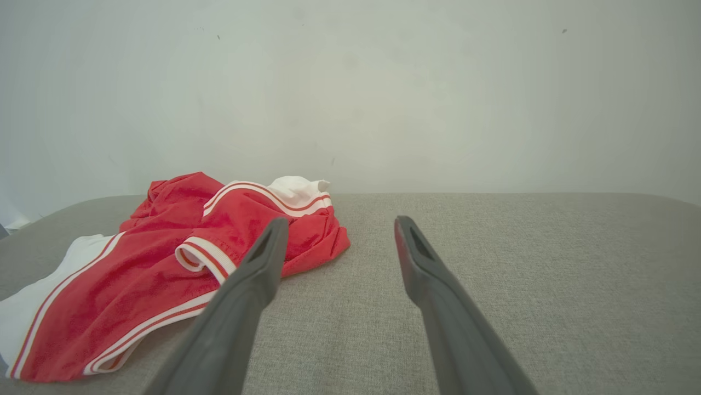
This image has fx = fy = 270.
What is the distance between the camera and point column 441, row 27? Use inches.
About 16.5 in

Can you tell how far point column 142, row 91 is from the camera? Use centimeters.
About 56.4 cm

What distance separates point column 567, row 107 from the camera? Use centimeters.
About 43.9 cm

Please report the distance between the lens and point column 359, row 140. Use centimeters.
About 53.7 cm

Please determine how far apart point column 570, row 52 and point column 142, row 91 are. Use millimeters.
About 813 mm

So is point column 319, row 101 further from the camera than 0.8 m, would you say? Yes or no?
No

